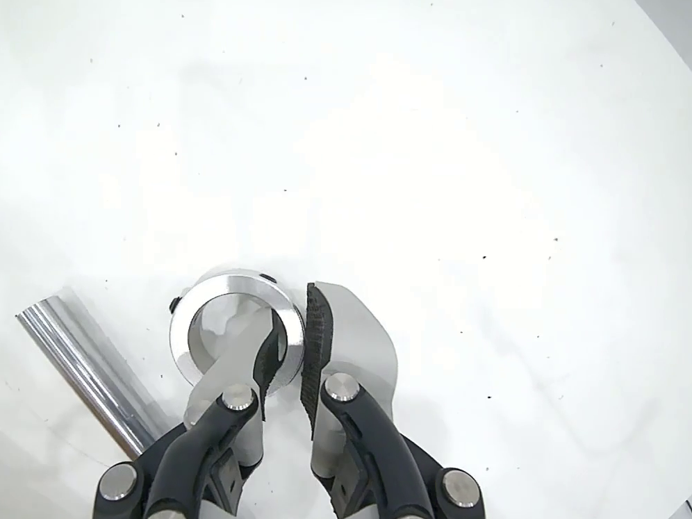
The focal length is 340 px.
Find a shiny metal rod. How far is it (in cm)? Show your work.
Position in the image: (51, 323)
Opposite edges: (73, 389), (107, 361)
Apparent span = sqrt((107 - 73)^2 + (389 - 361)^2) = 44 px
Physical span ≈ 1.6 cm
Distance = focal length * physical span / apparent span = 340 * 1.6 / 44 = 12.4 cm
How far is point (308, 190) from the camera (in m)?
0.12
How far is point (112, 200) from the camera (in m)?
0.12
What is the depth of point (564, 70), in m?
0.11
